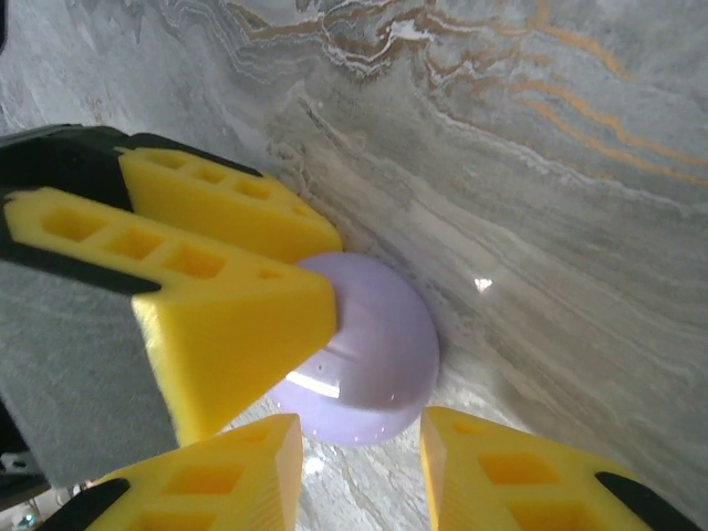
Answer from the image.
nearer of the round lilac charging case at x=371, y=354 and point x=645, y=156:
point x=645, y=156
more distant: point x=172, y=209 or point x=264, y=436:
point x=172, y=209
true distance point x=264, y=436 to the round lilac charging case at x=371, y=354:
30 mm
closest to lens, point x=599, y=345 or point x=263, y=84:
point x=599, y=345
